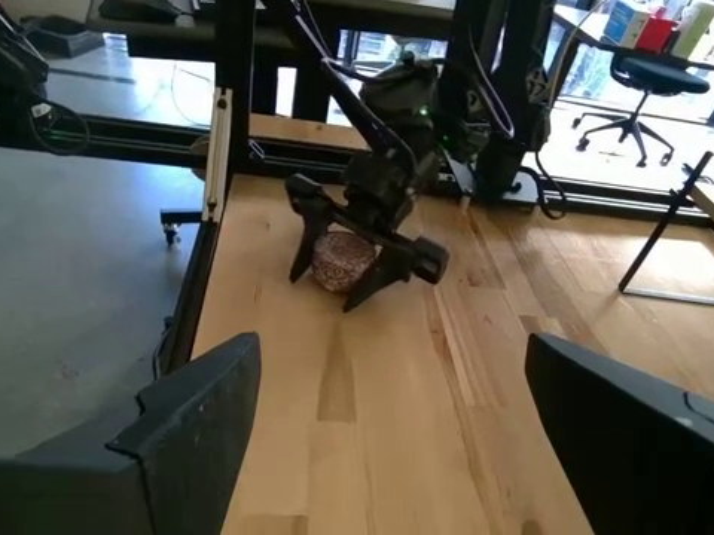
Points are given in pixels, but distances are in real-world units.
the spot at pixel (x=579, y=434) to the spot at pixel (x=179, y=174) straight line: 218 centimeters
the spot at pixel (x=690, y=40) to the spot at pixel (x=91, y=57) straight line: 324 centimeters
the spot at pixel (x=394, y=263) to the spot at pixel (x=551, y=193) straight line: 35 centimeters
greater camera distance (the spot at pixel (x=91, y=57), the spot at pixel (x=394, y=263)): The spot at pixel (x=91, y=57)
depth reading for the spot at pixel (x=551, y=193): 69 centimeters
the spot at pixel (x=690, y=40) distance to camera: 207 centimeters
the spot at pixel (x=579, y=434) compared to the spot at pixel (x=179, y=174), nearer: The spot at pixel (x=579, y=434)
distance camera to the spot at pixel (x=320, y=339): 43 centimeters
